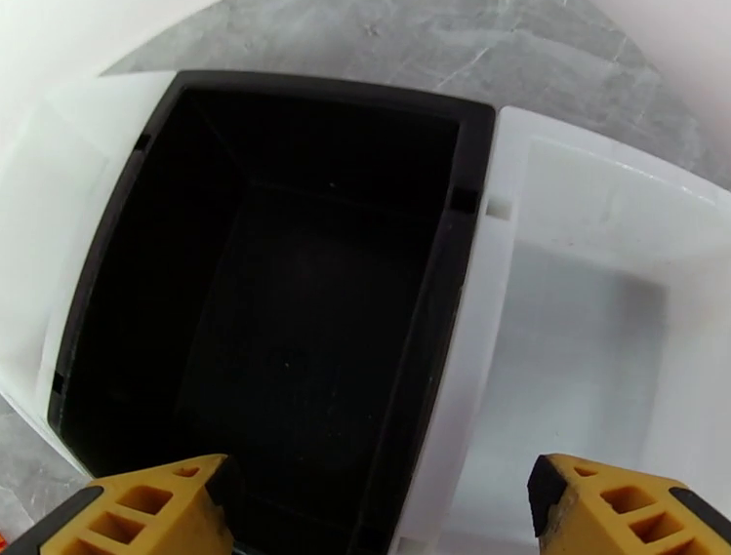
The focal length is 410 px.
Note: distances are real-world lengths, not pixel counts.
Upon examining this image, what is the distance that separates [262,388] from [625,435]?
0.17 m

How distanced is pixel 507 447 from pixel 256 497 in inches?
4.48

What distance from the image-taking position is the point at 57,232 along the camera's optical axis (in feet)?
0.66

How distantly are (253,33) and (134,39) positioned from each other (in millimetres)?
137

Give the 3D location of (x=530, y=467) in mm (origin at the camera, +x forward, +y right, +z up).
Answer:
(151, 70, -82)

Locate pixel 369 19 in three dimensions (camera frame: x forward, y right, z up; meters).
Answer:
(0.228, 0.001, 0.168)

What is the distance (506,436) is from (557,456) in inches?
3.16

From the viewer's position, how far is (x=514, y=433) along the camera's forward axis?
0.16 m

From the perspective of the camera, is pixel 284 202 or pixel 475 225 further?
pixel 284 202

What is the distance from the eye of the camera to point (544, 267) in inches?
6.79

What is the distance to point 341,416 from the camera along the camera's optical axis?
0.17m

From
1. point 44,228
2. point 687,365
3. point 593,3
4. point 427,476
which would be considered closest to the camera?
point 427,476

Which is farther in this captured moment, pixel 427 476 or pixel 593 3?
pixel 593 3

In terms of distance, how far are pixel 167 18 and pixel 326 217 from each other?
0.866 feet

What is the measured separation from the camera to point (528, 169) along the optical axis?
0.390 feet

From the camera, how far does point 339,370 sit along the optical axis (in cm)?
17.2

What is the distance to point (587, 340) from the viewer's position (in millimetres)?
162

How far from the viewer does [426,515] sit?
0.08 metres

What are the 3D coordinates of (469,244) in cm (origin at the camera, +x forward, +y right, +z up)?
(10.0, 2.6, 0.8)

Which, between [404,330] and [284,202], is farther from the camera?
[284,202]

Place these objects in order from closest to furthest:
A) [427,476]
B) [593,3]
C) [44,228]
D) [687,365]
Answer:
1. [427,476]
2. [687,365]
3. [44,228]
4. [593,3]

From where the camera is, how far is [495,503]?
0.488ft

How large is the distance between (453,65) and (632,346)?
0.587 feet
